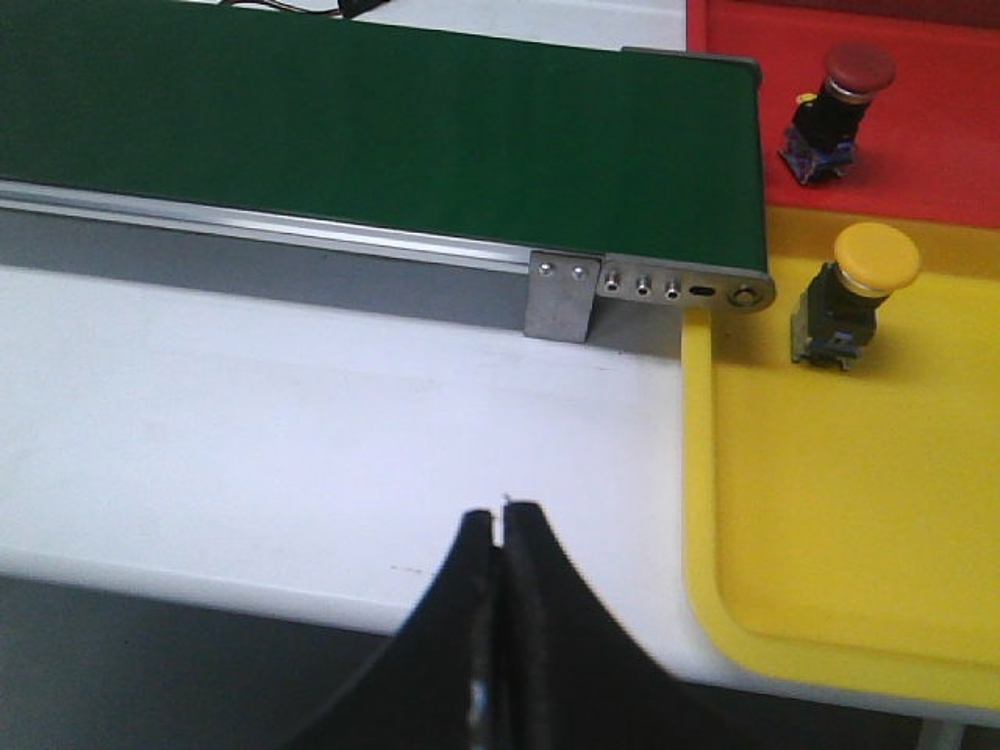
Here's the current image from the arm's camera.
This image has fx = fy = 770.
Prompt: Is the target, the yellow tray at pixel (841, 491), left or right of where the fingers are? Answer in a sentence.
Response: To bring the tool in line with the yellow tray at pixel (841, 491), nudge it right.

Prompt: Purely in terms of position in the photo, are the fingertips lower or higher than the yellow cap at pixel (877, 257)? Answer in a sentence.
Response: The fingertips are lower in the photo.

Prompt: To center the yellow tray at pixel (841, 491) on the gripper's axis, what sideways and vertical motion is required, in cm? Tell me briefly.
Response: Go 15.9cm right and 11.6cm down.

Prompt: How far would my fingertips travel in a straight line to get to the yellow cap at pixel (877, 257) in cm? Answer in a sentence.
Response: From the fingertips, the distance to the yellow cap at pixel (877, 257) comes to 29.4cm.

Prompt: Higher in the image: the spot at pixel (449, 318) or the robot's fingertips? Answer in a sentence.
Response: In the image, the spot at pixel (449, 318) appears higher than the robot's fingertips.

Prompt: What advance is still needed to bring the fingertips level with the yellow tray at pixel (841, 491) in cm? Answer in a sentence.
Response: Counting only the direction the gripper points, the yellow tray at pixel (841, 491) is ahead of the jaw tips by 22.3cm.

